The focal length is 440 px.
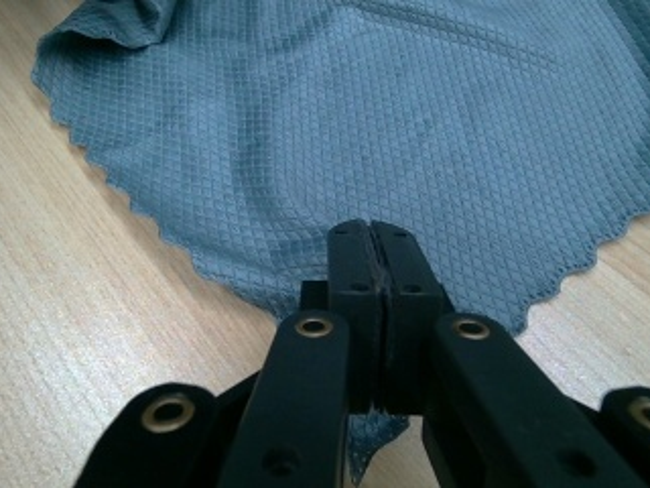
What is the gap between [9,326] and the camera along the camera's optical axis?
11.4 centimetres

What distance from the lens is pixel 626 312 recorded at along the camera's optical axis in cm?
11.2

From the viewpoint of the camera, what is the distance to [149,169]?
0.444ft

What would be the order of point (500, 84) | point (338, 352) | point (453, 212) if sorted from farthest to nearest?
point (500, 84) → point (453, 212) → point (338, 352)

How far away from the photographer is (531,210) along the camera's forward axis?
126 millimetres

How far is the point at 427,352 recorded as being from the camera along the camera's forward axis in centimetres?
7.2

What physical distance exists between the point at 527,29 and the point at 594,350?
0.116m

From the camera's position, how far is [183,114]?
0.145m

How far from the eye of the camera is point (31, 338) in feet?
0.370

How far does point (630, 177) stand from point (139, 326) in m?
0.146

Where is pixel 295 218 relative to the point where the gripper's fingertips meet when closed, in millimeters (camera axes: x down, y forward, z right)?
(-13, 11, -18)

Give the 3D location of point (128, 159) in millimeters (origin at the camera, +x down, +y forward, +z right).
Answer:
(-26, 137, -61)

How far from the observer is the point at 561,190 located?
129 millimetres

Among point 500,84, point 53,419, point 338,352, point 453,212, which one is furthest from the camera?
point 500,84

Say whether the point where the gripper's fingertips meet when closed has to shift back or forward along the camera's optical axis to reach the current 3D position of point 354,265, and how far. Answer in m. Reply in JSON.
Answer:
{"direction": "back", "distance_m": 0.029}

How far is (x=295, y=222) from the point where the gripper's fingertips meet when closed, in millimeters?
23

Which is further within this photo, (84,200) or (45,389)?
(84,200)

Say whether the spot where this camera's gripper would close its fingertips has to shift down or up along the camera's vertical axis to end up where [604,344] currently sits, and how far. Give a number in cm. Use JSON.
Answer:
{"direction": "down", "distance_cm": 1.9}

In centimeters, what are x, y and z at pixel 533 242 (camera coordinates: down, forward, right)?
(0.0, 12.1, 5.8)

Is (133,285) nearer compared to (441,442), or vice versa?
(441,442)

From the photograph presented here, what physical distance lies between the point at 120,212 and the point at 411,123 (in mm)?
93

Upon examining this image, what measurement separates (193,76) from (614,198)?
139mm

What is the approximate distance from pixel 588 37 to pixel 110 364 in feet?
0.614

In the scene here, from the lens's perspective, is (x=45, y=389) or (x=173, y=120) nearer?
(x=45, y=389)

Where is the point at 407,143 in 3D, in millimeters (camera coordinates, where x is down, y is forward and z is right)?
(-31, 137, 26)

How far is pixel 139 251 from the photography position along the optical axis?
0.404ft
